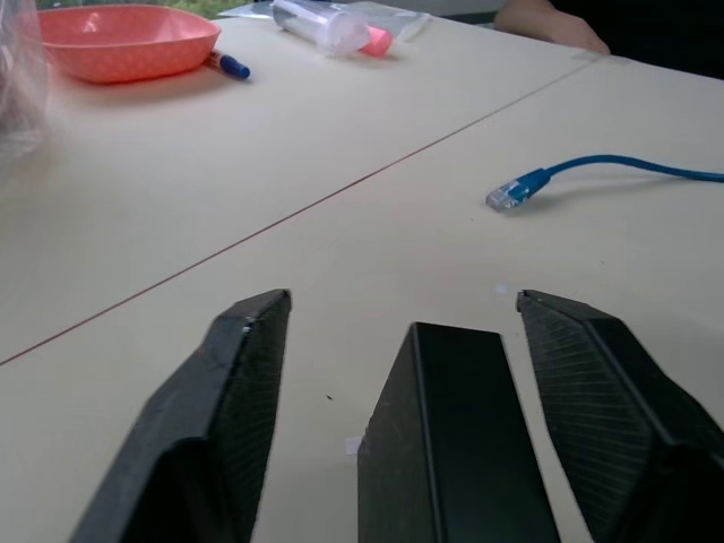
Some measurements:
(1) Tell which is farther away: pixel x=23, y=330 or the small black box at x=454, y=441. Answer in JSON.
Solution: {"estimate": "pixel x=23, y=330"}
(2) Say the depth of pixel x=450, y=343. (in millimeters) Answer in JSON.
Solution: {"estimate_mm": 91}
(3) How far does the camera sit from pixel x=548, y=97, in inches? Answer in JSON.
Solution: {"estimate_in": 15.2}
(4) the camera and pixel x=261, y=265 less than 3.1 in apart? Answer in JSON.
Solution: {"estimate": false}
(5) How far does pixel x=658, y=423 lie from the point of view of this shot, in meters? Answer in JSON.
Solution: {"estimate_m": 0.058}
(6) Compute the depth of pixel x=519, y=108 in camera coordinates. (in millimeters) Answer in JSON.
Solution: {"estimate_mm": 361}
